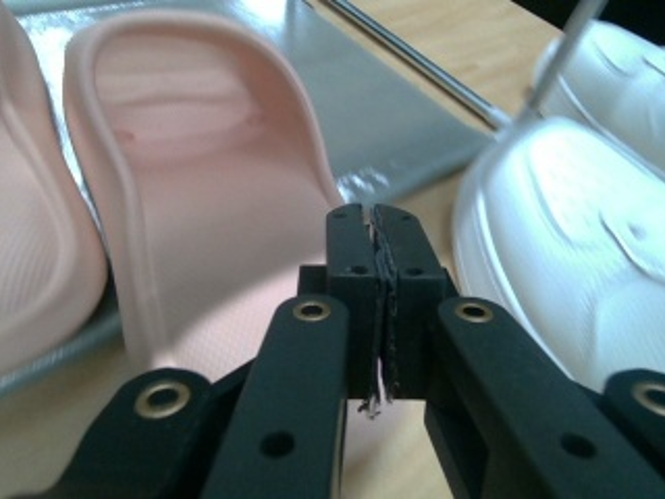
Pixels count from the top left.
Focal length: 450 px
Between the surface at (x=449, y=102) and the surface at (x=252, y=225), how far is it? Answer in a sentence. It comes to 20.6 centimetres.
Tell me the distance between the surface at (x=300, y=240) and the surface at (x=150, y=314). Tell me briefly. About 6.2 centimetres.
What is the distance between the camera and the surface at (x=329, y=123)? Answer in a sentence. Its depth is about 27.6 centimetres.
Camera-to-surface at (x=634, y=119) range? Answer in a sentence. It's roughly 26.9 centimetres from the lens.
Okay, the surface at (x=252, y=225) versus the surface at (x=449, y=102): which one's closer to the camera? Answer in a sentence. I'd say the surface at (x=252, y=225).
